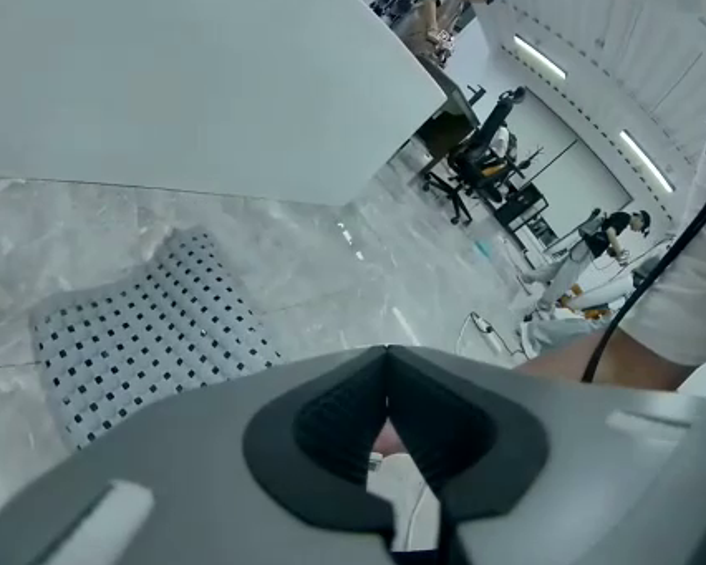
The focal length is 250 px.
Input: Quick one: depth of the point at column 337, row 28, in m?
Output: around 0.318 m
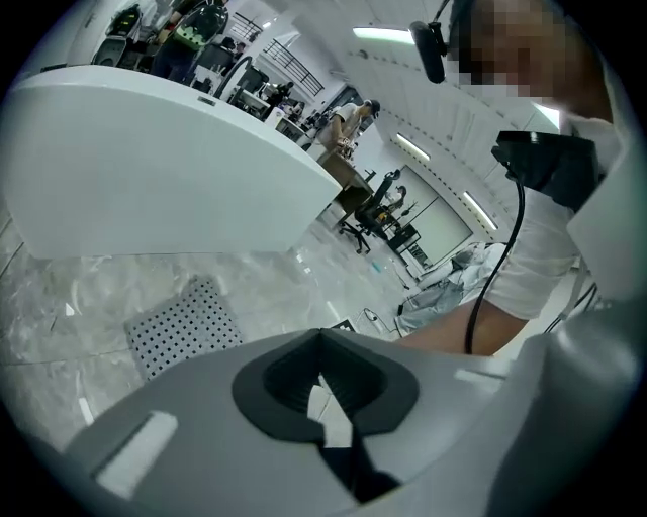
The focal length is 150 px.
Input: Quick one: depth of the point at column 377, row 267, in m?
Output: around 2.356 m
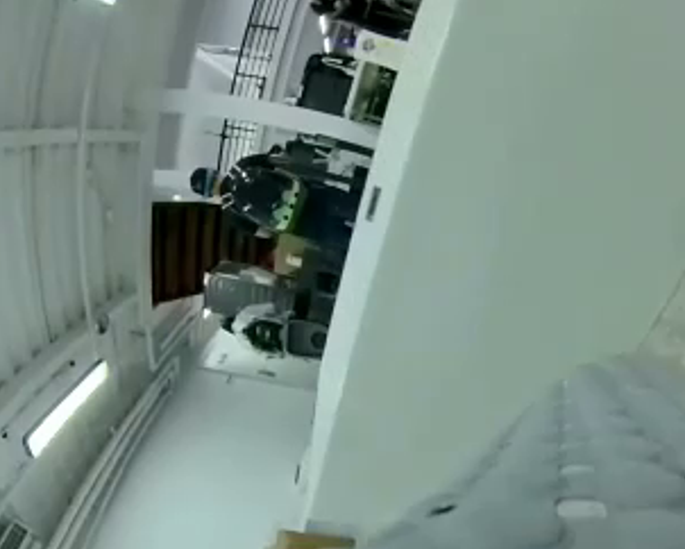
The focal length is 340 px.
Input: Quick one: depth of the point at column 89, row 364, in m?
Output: around 2.924 m
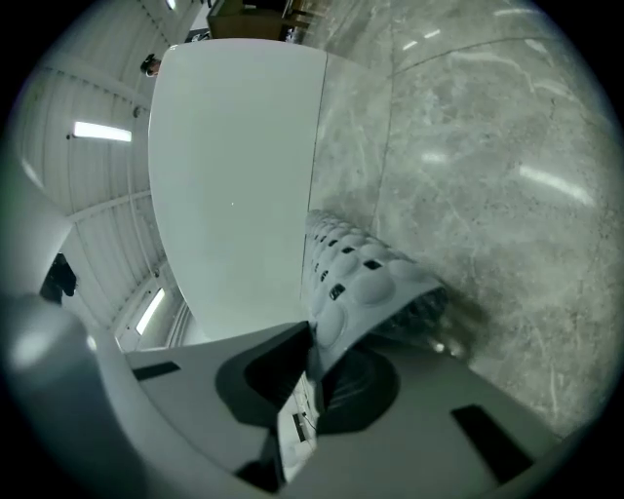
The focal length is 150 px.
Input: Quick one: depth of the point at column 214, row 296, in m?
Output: around 0.581 m
